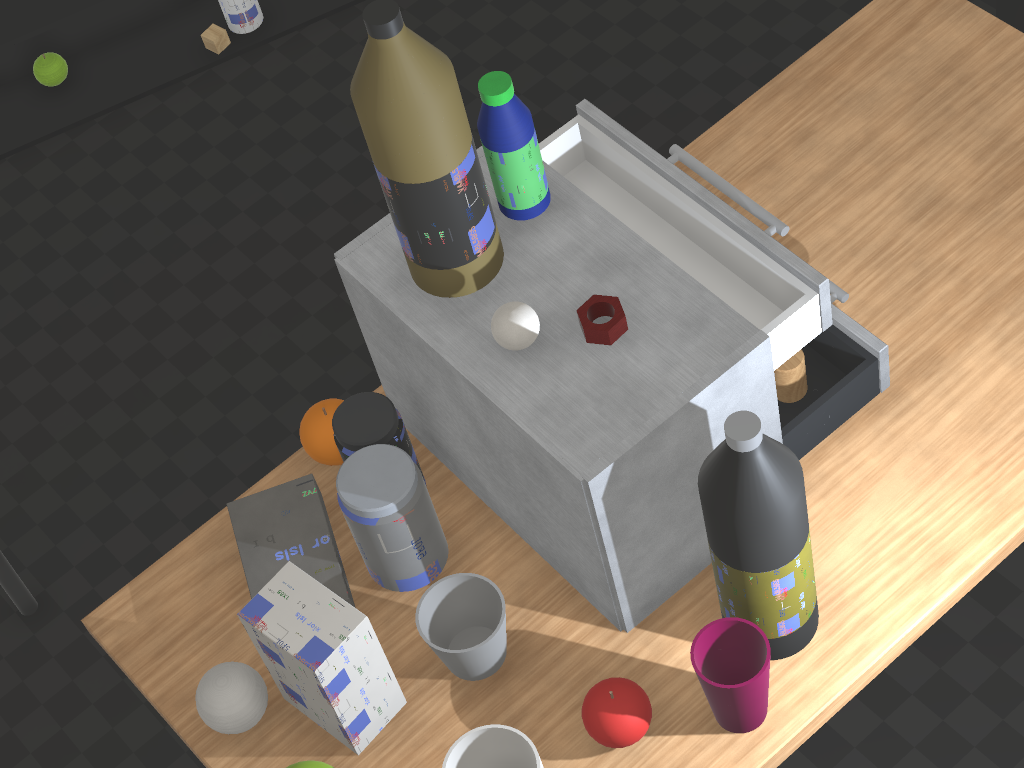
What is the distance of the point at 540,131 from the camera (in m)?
3.462

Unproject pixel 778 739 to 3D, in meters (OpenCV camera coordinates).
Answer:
(0.236, 0.315, 1.821)

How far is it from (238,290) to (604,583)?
5.381 feet

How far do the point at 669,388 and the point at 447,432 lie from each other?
29.6 cm

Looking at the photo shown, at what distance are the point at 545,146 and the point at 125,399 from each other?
146.9cm

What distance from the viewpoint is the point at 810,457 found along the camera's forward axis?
1991 millimetres

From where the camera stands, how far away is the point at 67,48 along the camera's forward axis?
3.751m

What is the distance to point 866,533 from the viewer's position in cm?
193.0

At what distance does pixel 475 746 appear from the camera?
1.795m

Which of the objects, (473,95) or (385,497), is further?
(473,95)

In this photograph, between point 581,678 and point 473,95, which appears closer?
point 581,678

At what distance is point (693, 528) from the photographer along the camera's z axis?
1.877m

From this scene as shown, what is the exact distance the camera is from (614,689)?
181.4 centimetres

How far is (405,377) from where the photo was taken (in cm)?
196.7

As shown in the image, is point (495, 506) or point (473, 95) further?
point (473, 95)

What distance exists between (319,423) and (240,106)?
169.3 cm

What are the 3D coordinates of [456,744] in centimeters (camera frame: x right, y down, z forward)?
(-4.8, 31.1, 177.2)

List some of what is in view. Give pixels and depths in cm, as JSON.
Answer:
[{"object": "cup", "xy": [733, 663], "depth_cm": 182.8}, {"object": "ball", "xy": [231, 697], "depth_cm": 187.2}]
